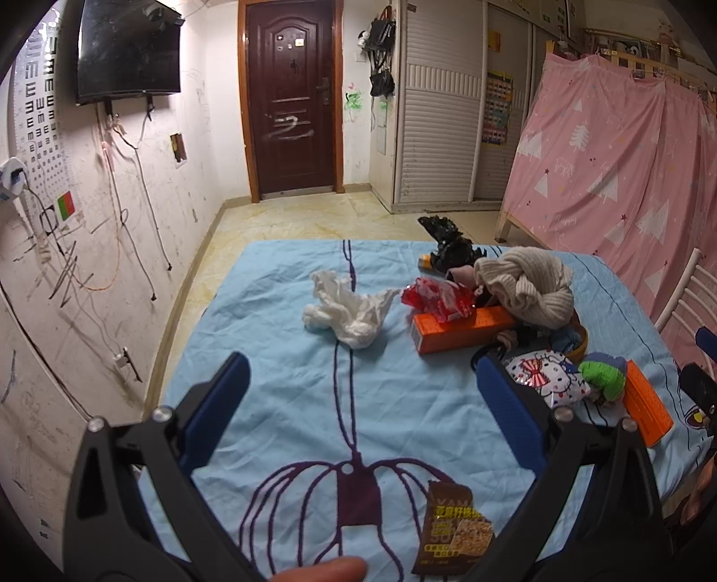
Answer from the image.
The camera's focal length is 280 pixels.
Work out how far the red plastic wrapper at x=447, y=300 is from the orange box at x=431, y=336. Answer: 1.2 in
Based on this photo, what's the distance between the knotted beige knit garment at x=529, y=280 and the white tissue at x=354, y=316? Answer: 6.0 in
